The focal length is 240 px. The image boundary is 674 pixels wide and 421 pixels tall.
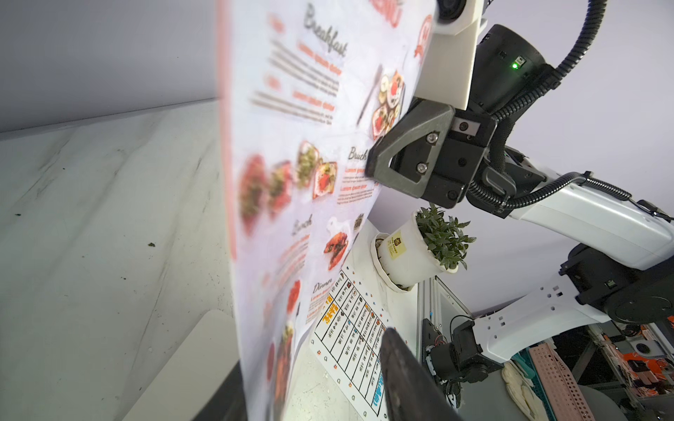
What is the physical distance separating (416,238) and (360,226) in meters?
0.43

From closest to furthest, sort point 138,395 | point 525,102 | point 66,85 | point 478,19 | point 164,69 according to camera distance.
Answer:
point 478,19, point 525,102, point 138,395, point 66,85, point 164,69

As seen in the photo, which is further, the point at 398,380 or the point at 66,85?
the point at 66,85

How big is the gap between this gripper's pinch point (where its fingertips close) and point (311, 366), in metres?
0.33

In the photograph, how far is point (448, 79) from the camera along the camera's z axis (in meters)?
0.17

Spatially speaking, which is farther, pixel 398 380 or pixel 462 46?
pixel 462 46

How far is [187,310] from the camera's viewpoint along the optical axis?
301 millimetres

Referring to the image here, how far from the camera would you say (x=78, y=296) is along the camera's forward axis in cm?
24.5

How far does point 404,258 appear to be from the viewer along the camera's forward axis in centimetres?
58.2

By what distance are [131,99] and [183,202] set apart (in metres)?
0.19

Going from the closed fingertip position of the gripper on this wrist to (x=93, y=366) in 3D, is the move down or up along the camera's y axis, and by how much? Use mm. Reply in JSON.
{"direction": "down", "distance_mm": 94}

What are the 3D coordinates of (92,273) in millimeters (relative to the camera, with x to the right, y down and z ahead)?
(-264, 69, 261)

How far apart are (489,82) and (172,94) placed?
526 mm

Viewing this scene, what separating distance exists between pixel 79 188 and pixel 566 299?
684 millimetres

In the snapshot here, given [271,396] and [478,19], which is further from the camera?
[478,19]

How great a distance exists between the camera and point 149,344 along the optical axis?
0.26 m

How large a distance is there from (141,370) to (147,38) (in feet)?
1.35

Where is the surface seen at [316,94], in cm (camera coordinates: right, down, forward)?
(-0.4, -3.0, 6.7)

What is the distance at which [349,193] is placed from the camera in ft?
0.42

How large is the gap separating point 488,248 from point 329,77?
2.732ft

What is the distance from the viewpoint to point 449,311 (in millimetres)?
749

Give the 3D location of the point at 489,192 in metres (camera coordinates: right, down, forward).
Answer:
(0.167, -0.014, 0.249)

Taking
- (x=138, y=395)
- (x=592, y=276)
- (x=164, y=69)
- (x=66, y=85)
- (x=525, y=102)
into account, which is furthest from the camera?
(x=164, y=69)

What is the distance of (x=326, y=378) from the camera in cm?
37.4

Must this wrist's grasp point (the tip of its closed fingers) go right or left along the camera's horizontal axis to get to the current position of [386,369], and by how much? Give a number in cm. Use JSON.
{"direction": "right", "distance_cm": 2.0}

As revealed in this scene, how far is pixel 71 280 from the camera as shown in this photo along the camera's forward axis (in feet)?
0.81

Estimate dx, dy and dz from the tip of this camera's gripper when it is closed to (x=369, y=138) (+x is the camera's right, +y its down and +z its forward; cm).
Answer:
(1.9, -8.4, 2.8)
